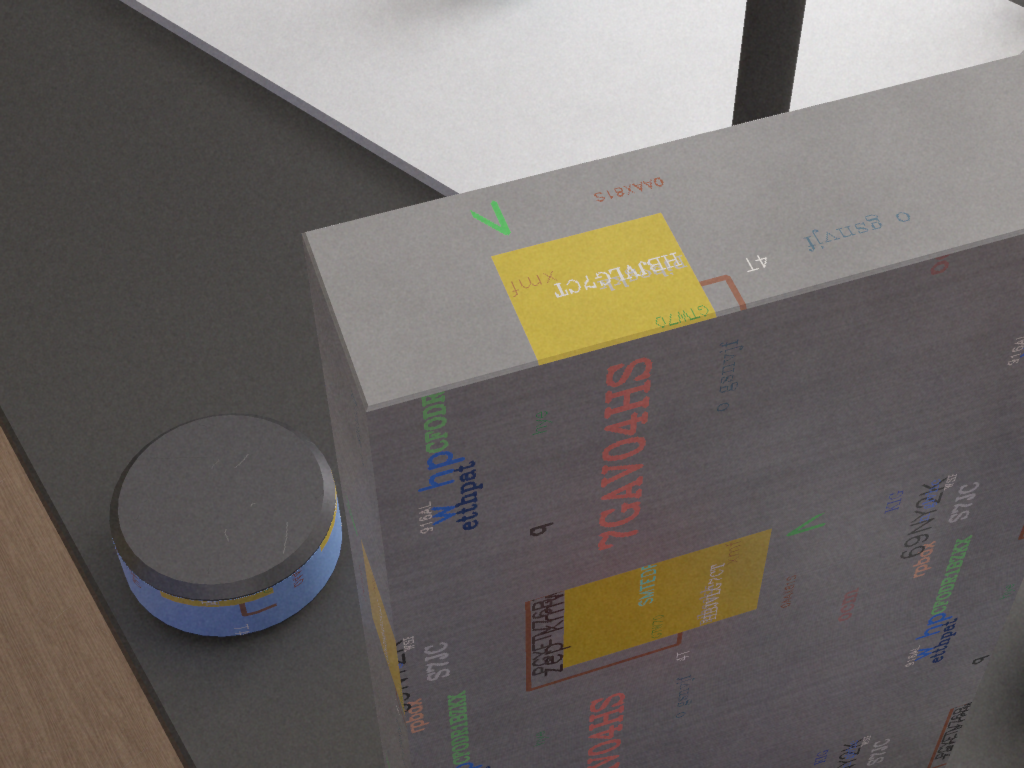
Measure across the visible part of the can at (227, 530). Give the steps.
Physical size ≈ 8.7 cm
Edge pixels: (200, 418), (253, 632)
Size in pixels = √((253 − 200)² + (632 − 418)²) = 220 px
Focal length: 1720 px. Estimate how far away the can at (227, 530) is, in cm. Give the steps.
Distance from the camera = focal length × physical size / size in pixels = 1720 × 8.7 / 220 = 68.0 cm
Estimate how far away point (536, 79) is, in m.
0.828
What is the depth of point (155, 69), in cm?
84.7
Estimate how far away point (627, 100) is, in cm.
81.8
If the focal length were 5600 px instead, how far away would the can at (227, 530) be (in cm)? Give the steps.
Distance from the camera = focal length × physical size / size in pixels = 5600 × 8.7 / 220 = 221.5 cm
